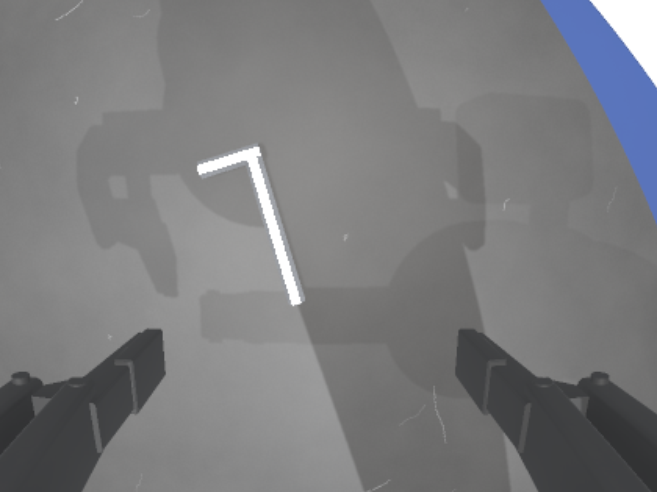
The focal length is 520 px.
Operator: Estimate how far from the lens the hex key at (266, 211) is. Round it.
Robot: 0.18 m
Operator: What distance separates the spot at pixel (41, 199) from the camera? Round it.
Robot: 0.18 m
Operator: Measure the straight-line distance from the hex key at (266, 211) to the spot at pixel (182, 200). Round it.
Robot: 0.03 m
